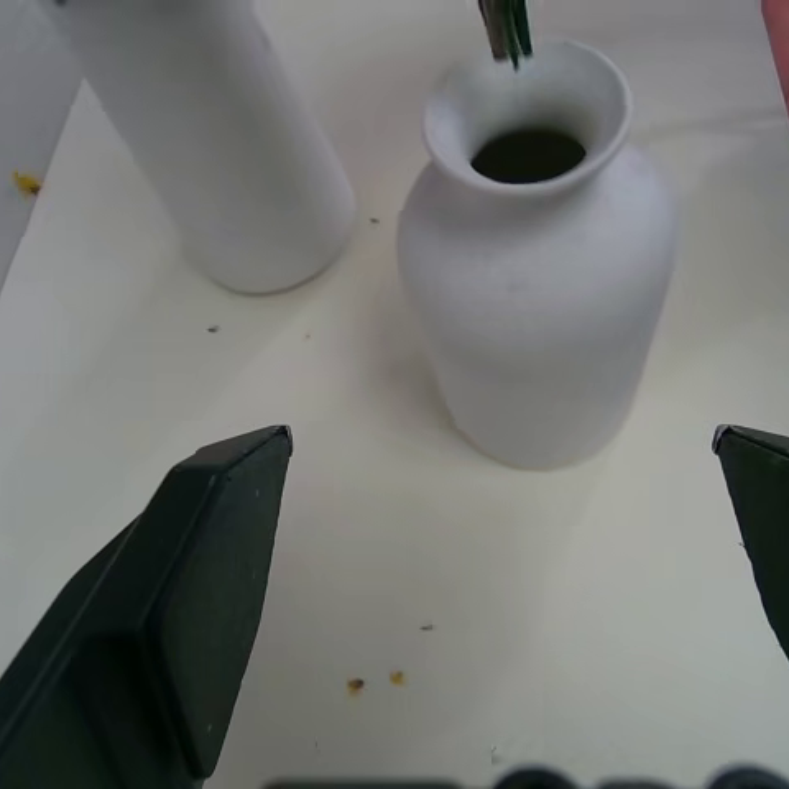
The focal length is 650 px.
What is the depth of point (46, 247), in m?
0.340
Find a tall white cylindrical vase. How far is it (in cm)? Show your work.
Location: (209, 132)
Endpoints: (137, 164), (287, 77)
Apparent size = √((287 - 137)² + (164 - 77)²) = 173 px
Physical size ≈ 6.4 cm
Depth = focal length × physical size / apparent size = 650 × 6.4 / 173 = 24.0 cm
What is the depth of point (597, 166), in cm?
13.5
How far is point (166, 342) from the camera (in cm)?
30.2
